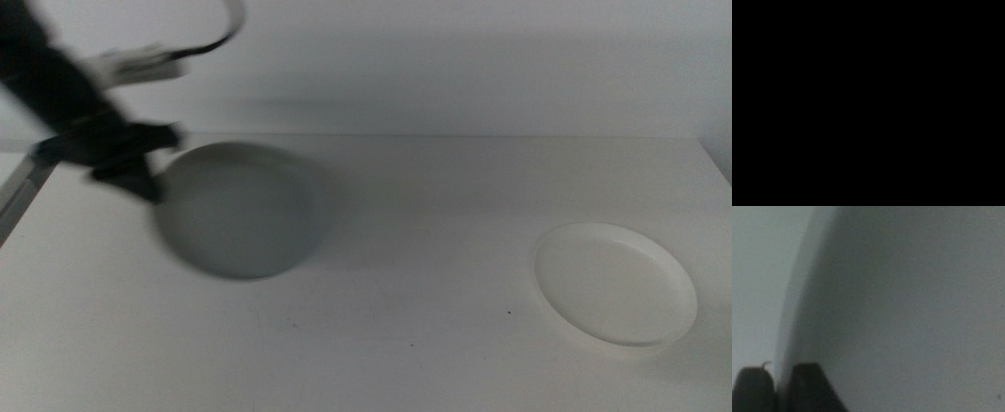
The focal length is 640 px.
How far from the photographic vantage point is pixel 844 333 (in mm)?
134

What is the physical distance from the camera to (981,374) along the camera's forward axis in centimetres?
15.1

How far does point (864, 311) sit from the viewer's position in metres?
0.134

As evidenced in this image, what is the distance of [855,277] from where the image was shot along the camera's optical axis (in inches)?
5.15

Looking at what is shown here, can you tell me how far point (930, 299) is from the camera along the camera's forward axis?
0.139m

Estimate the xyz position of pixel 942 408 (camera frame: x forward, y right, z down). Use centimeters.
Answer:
(15.0, 1.6, 2.2)

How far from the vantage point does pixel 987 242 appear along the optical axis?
0.139m

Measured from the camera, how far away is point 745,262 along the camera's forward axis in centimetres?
24.7

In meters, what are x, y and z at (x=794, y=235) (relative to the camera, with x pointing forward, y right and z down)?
(0.251, -0.029, -0.029)

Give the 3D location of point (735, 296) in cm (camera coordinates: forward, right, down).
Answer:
(24.9, -5.2, -0.5)

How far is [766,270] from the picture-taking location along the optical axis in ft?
0.821

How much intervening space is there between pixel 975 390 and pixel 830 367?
3.6cm

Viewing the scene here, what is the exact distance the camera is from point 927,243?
0.134 metres
